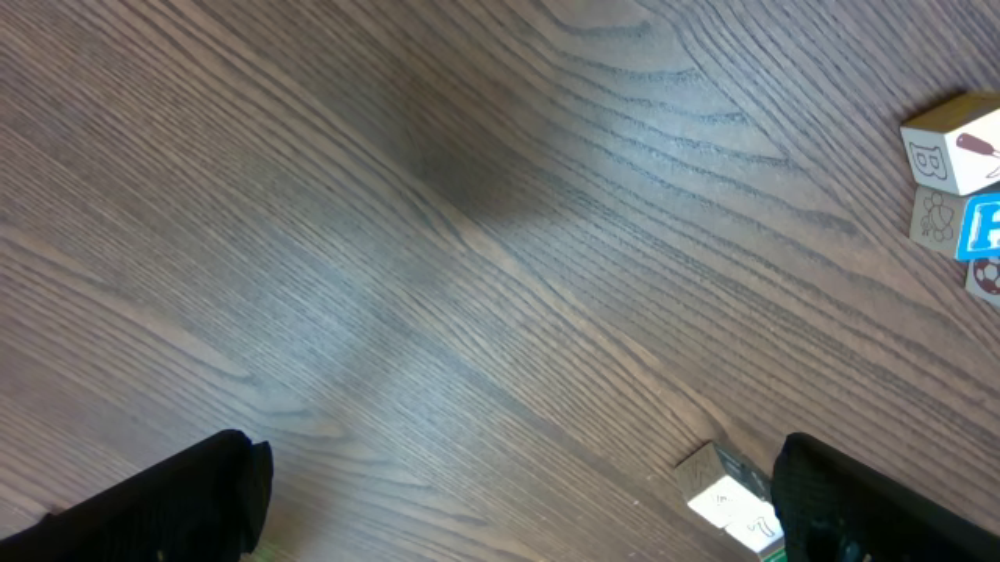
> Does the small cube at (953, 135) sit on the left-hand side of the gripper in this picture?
No
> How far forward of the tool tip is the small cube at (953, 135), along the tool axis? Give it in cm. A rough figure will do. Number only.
14
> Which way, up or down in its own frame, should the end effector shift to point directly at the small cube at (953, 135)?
up
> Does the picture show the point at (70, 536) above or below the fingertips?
Below
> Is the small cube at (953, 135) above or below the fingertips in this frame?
Above
